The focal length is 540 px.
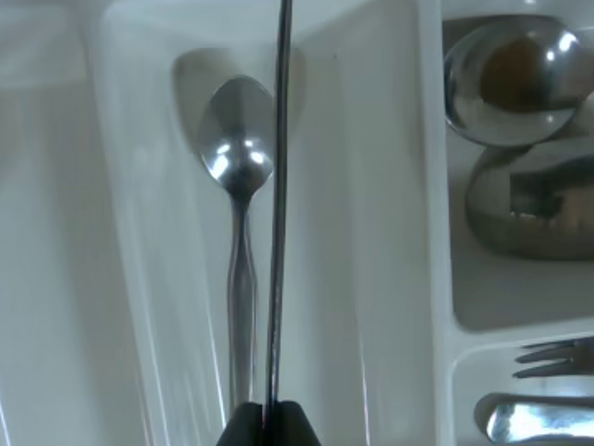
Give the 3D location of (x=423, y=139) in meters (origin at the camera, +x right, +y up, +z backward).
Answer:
(0.033, 0.022, -0.142)

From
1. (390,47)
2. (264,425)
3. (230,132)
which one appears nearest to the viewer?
(264,425)

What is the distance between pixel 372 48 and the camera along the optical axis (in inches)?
6.14

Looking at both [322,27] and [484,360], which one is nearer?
[322,27]

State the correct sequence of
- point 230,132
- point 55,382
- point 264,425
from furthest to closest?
1. point 55,382
2. point 230,132
3. point 264,425

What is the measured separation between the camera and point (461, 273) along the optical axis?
17.9 centimetres

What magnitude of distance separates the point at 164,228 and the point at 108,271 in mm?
27

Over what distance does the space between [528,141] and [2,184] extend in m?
0.179

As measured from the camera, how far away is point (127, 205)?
17.9 cm

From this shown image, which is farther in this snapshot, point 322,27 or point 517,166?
point 517,166

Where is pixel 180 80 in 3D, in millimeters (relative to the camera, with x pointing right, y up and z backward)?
(-37, 45, -171)

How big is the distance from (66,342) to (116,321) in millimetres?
20

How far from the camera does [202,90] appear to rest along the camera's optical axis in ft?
0.568

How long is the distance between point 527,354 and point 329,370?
0.073 m

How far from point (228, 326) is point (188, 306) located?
0.053 feet

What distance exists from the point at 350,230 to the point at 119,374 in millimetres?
101

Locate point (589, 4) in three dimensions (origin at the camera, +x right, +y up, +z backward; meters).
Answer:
(0.096, 0.072, -0.182)

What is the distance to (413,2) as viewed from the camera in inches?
5.50

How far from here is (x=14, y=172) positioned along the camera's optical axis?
0.180m

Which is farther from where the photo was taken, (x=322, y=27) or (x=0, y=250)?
(x=0, y=250)

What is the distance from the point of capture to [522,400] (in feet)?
0.676

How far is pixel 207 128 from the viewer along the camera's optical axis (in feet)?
0.563

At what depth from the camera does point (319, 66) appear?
183mm
